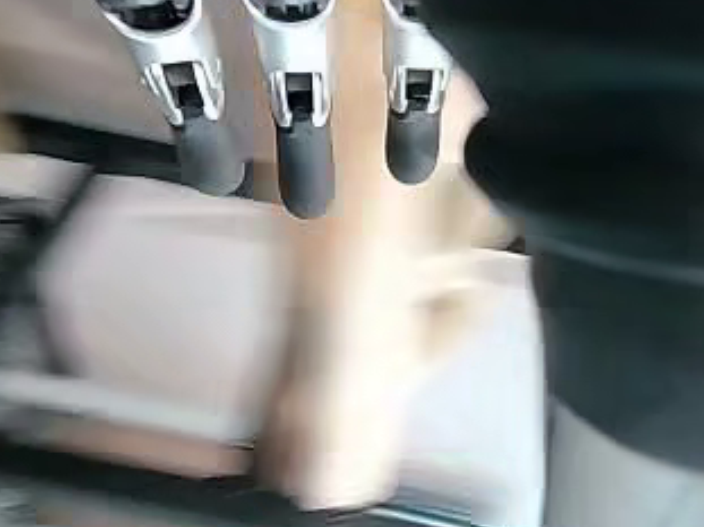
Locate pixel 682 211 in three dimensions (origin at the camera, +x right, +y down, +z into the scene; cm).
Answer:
(2.5, -0.4, 5.2)

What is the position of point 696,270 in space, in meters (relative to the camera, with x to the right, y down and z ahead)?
(0.027, 0.001, 0.054)

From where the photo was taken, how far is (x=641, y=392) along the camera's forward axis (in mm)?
63

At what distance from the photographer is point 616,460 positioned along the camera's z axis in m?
0.069

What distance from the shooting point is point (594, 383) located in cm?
6.6

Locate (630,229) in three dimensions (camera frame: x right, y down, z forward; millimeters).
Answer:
(22, -3, 54)

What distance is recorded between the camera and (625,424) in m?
0.066

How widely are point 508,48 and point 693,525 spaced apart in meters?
0.050

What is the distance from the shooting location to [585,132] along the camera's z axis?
0.054 meters

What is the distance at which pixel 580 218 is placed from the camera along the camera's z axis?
0.056 m

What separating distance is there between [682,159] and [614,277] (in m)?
0.012

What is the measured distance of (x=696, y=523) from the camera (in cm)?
6.6

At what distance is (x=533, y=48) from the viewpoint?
53 mm

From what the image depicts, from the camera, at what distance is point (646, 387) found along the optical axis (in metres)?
0.063
